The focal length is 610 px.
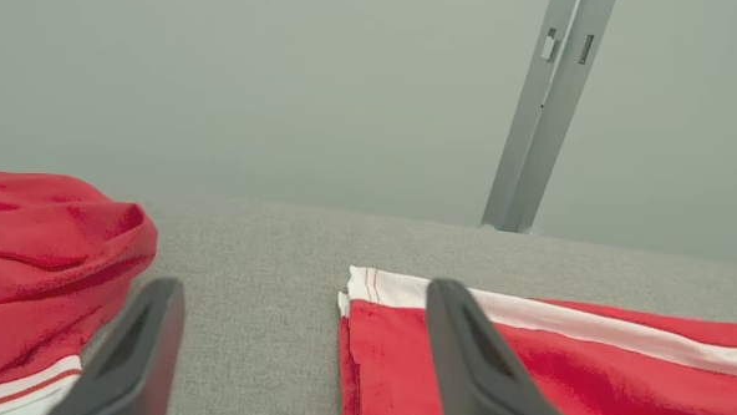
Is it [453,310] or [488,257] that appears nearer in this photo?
[453,310]

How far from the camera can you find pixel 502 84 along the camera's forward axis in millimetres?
797

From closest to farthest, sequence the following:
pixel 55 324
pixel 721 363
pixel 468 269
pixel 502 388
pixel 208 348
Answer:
pixel 502 388 → pixel 55 324 → pixel 208 348 → pixel 721 363 → pixel 468 269

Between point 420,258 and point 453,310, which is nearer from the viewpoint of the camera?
point 453,310

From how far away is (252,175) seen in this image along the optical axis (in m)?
0.80

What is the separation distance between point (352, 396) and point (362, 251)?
0.17m

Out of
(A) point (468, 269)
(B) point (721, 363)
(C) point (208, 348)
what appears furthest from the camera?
(A) point (468, 269)

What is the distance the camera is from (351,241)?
0.45 metres

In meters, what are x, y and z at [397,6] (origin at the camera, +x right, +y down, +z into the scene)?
(0.032, -0.232, 0.743)

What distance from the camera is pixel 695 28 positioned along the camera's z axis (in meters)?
0.80

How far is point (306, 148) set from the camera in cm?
79.7

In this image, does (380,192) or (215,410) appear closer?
(215,410)

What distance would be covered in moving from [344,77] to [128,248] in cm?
51.6

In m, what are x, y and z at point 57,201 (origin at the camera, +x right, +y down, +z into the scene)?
(-0.185, -0.005, 0.345)

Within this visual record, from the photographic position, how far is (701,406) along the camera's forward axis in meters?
0.29

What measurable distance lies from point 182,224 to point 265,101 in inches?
14.52

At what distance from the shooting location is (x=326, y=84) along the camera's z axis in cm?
76.7

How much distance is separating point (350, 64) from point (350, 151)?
0.362 ft

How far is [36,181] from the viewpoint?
0.35m

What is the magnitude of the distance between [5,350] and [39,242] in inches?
2.53

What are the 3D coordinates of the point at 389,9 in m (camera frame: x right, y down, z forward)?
(0.022, -0.230, 0.743)

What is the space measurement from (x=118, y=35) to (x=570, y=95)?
1.842ft

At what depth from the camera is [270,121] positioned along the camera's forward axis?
777mm
